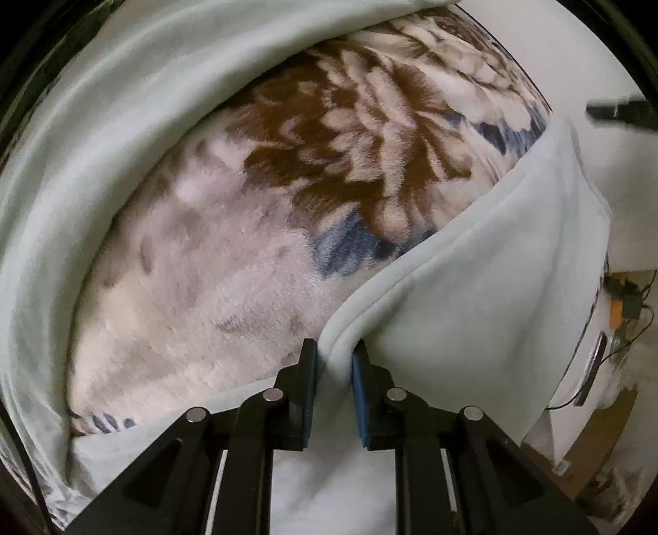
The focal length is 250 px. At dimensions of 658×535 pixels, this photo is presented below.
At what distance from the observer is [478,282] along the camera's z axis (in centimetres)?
10.3

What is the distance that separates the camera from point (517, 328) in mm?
102

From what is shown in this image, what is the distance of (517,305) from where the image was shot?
10.3 centimetres

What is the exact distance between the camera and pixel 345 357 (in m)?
0.091

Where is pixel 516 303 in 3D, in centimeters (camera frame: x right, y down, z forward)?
(9.5, 1.0, 10.3)

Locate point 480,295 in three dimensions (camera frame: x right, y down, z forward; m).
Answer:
(0.070, 0.006, 0.103)

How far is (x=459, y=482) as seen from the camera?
0.049 metres

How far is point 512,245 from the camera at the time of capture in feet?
0.343

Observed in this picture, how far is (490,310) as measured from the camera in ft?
0.334

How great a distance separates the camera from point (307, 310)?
99 mm

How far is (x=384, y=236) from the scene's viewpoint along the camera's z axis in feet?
0.338
